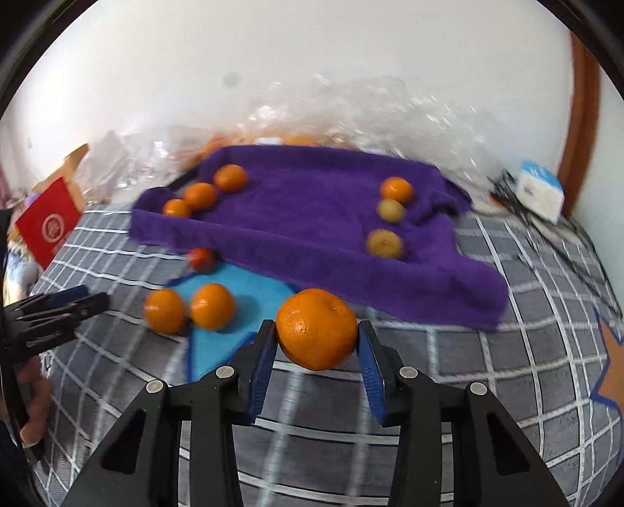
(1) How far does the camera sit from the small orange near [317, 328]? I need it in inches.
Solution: 3.9 in
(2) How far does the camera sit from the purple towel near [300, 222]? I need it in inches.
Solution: 9.1 in
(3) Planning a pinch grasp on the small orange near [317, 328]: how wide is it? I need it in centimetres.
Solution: 3.8 cm
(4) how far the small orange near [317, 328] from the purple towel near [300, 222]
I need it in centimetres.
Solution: 14.9 cm
